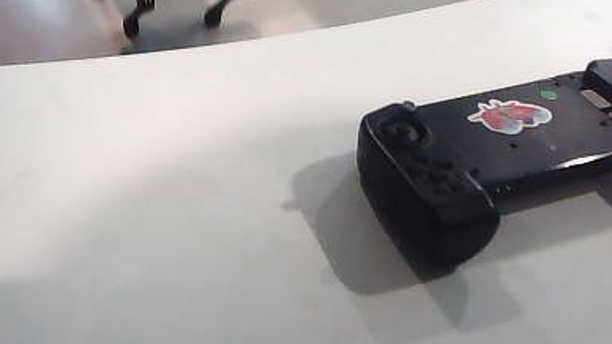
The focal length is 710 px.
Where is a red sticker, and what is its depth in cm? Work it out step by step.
Location: (505, 117)
Opposite edges: (469, 115), (549, 120)
Apparent size = √((549 - 469)² + (120 - 115)²) = 80 px
Physical size ≈ 4.8 cm
Distance = focal length · physical size / apparent size = 710 · 4.8 / 80 = 42.6 cm
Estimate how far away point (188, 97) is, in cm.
52.2
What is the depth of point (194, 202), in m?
0.44
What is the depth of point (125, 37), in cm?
193.8
